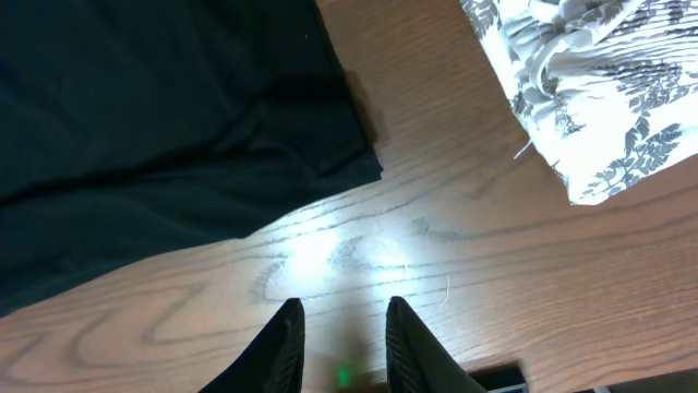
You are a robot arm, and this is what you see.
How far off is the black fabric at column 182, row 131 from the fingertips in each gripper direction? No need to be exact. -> 0.13m left, 0.00m up, 0.20m forward.
